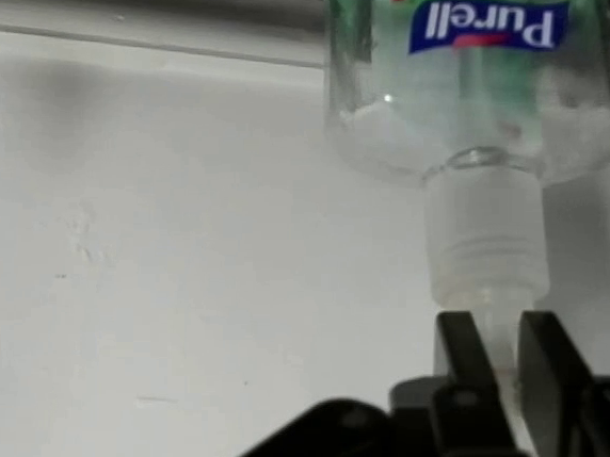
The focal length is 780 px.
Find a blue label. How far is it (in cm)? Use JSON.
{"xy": [452, 21], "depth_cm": 16.3}
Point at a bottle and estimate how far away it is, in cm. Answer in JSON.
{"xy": [476, 93], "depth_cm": 16.3}
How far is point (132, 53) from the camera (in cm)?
38.7
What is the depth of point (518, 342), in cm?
16.9
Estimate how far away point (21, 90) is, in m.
0.369
